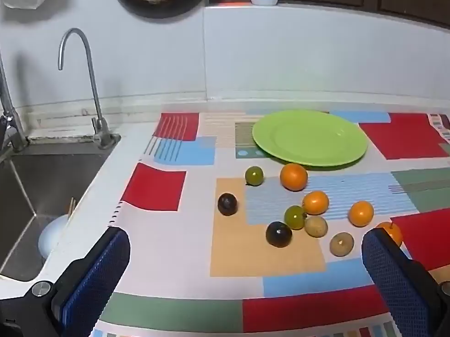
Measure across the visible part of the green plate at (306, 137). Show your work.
Physical size ≈ 21.4 cm
Edges: (253, 129), (366, 146)
Size in pixels = √((366 - 253)² + (146 - 129)²) = 114 px
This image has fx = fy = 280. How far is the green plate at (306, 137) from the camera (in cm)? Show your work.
Depth = focal length × physical size / size in pixels = 280 × 21.4 / 114 = 52.6 cm
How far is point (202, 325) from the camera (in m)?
0.222
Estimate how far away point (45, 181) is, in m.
0.553
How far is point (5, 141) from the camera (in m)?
0.474
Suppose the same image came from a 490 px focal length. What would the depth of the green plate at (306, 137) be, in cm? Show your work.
Depth = focal length × physical size / size in pixels = 490 × 21.4 / 114 = 92.0 cm
